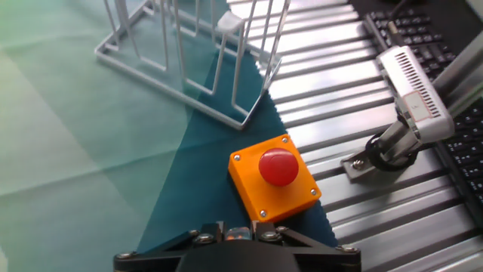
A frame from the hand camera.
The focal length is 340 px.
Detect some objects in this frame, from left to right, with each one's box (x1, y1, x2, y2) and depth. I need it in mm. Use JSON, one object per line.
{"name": "white wire rack", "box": [94, 0, 290, 130], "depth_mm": 316}
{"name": "orange emergency stop button", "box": [259, 148, 299, 187], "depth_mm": 332}
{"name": "black keyboard", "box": [364, 9, 456, 81], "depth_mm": 548}
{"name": "black keyboard", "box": [438, 98, 483, 229], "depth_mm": 442}

